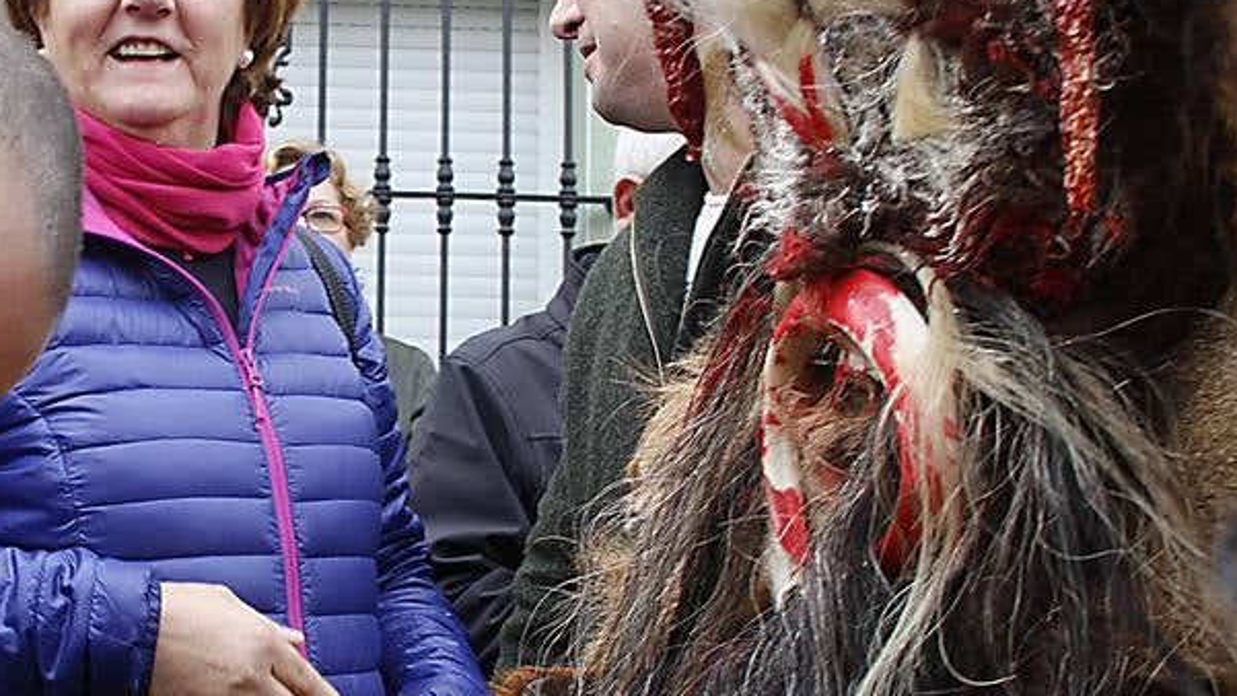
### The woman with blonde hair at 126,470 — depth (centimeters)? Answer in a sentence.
The woman with blonde hair at 126,470 appears at a camera distance of 233 cm.

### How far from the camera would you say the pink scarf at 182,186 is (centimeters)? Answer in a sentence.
The camera is separated from the pink scarf at 182,186 by 245 cm.

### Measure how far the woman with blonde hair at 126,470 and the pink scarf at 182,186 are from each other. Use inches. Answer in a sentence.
As the crow flies, the woman with blonde hair at 126,470 to the pink scarf at 182,186 is 9 in.

